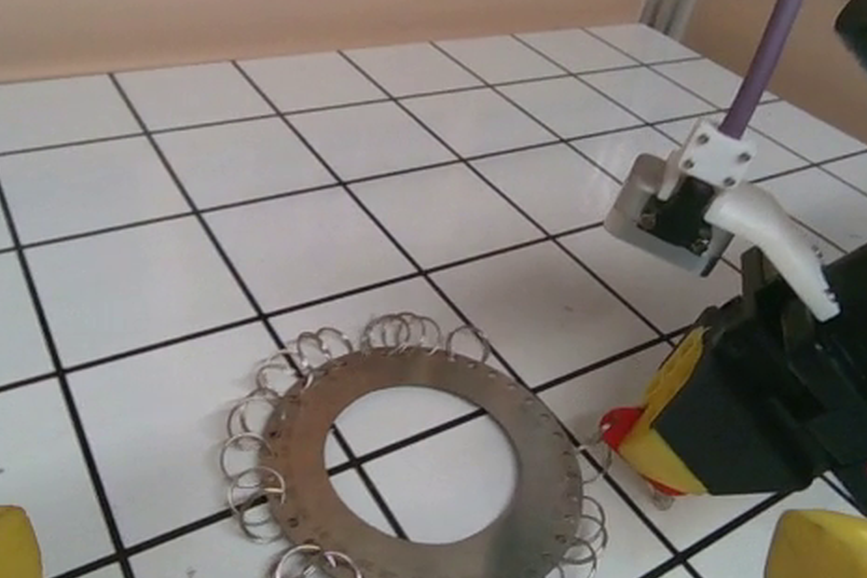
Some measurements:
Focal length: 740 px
[INFO] lateral gap from the jaws to the grey disc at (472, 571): 1.2 inches right.
[INFO] jaw tips to the grey disc forward along the approach axis: 5.4 inches.
